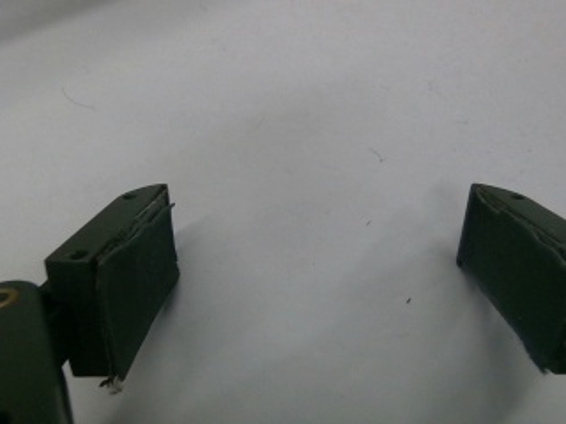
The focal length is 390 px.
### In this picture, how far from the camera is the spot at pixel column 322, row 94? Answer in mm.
About 132 millimetres from the camera.

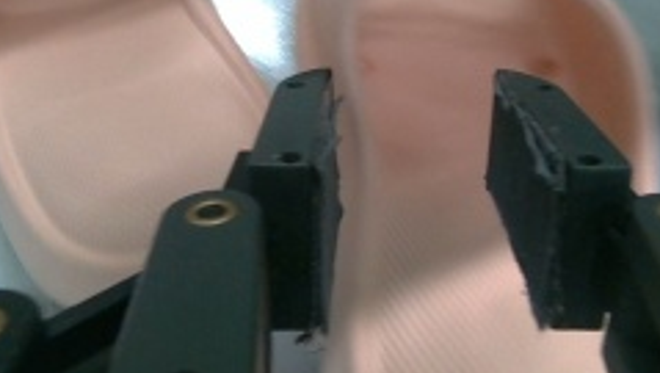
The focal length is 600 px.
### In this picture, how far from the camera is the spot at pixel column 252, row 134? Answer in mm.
About 183 millimetres from the camera.

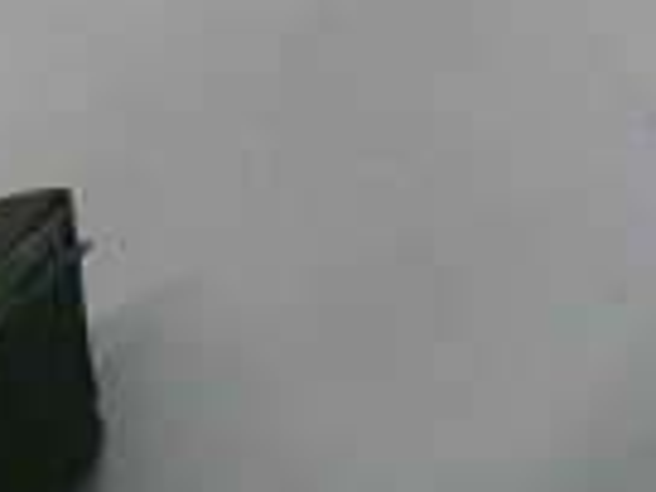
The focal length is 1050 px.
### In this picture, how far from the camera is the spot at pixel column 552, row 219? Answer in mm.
About 113 millimetres from the camera.

